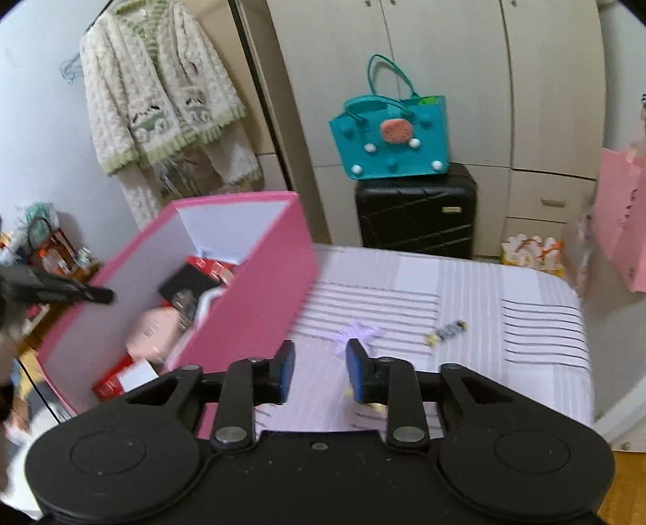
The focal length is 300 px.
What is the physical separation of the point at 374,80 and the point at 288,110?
1.500ft

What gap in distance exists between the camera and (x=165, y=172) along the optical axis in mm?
1329

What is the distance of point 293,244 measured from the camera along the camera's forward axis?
1.007 ft

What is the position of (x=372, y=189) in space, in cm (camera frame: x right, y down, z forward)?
(15.0, -25.6, 80.4)

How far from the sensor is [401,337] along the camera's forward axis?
0.284 m

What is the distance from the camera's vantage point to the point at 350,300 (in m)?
0.335

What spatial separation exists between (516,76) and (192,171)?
143.0 cm

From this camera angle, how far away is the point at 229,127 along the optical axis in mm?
1072

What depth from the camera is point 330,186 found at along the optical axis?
108.8 centimetres

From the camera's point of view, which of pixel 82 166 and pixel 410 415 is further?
pixel 82 166

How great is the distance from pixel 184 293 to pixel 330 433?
33.6 centimetres

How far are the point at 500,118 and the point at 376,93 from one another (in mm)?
392

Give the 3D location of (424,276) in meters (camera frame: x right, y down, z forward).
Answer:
(0.122, -0.005, 0.335)

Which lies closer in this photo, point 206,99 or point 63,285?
point 63,285

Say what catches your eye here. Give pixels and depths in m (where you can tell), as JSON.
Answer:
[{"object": "black suitcase", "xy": [416, 212], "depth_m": 0.788}, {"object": "box", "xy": [250, 299], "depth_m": 0.246}, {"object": "teal handbag", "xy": [394, 139], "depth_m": 0.691}, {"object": "lilac hair clip", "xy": [355, 333]}, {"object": "pink paper bag", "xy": [622, 218]}]

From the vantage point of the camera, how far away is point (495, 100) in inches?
25.85

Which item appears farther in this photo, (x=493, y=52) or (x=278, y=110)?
(x=278, y=110)

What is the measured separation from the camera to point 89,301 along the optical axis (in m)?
0.263
